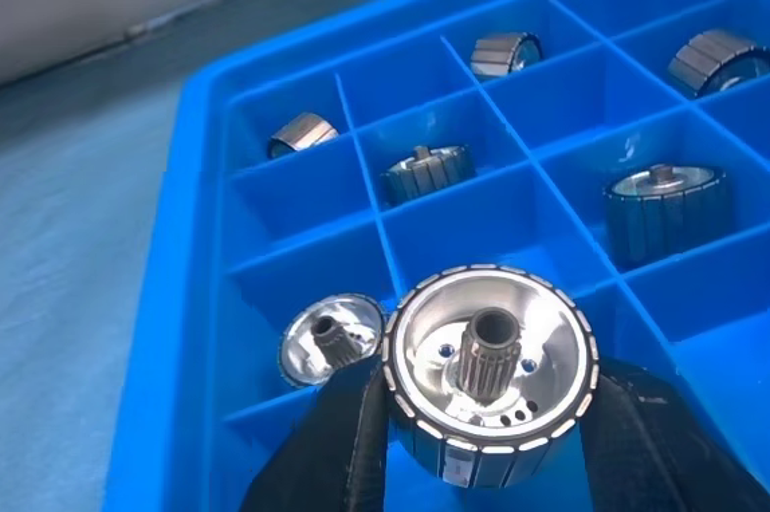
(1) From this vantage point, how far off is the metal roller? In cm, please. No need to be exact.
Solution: ~9cm
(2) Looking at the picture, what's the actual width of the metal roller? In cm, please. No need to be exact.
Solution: ~4cm
